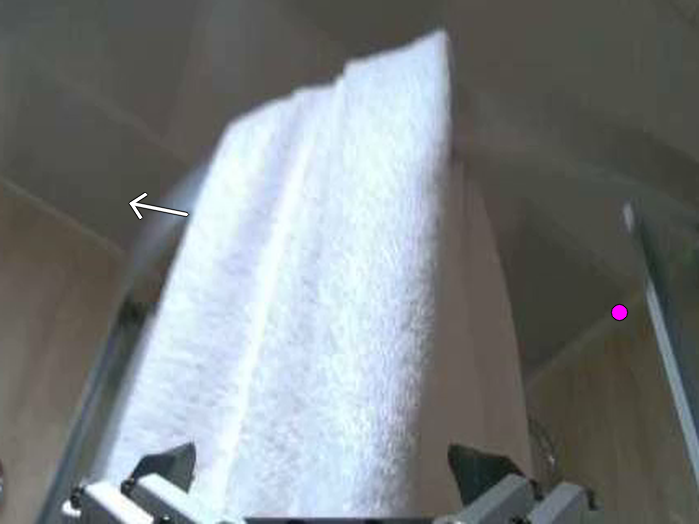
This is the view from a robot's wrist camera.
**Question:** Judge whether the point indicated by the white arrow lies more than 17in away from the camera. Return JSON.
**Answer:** {"estimate": true}

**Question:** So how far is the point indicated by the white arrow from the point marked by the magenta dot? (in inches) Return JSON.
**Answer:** {"estimate_in": 39.4}

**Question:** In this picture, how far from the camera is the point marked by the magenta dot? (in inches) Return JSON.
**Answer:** {"estimate_in": 44.0}

